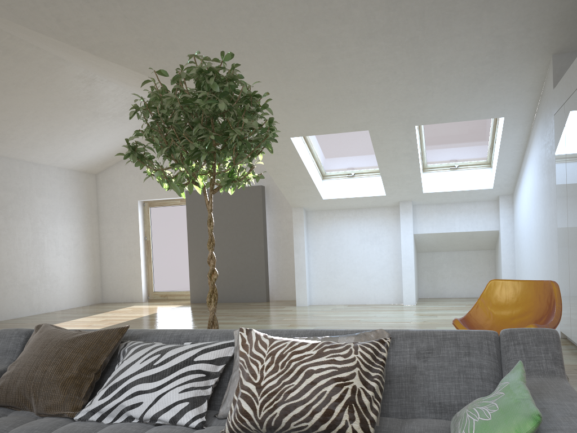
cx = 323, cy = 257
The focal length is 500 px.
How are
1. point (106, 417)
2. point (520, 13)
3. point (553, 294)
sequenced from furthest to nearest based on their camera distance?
point (520, 13) → point (553, 294) → point (106, 417)

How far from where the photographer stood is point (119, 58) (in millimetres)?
5370

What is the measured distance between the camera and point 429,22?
4692 millimetres

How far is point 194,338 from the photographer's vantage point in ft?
7.02

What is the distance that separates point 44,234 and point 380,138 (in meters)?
6.65

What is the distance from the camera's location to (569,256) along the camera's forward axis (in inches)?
181

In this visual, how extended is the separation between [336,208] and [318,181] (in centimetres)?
74

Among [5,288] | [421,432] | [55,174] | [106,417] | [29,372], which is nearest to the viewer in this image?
[421,432]

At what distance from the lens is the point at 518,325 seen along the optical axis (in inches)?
144

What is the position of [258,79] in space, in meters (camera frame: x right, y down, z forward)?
(-0.72, -1.99, 5.57)

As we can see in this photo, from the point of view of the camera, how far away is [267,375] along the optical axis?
165 cm

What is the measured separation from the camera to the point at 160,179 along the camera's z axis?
2.53 meters

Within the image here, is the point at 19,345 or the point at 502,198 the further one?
the point at 502,198

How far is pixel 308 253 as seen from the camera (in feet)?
28.9

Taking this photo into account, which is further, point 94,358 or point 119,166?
point 119,166

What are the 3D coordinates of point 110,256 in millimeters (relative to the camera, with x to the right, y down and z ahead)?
(-4579, -26, 10754)

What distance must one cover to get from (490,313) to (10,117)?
747 centimetres

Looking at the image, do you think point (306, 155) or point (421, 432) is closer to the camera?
point (421, 432)

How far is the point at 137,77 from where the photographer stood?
19.8ft

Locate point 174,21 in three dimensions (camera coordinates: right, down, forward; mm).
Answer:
(-1433, -2285, 4838)

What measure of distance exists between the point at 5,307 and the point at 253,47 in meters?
6.46

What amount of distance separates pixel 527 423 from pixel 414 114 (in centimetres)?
530

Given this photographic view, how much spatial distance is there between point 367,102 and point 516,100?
1699mm
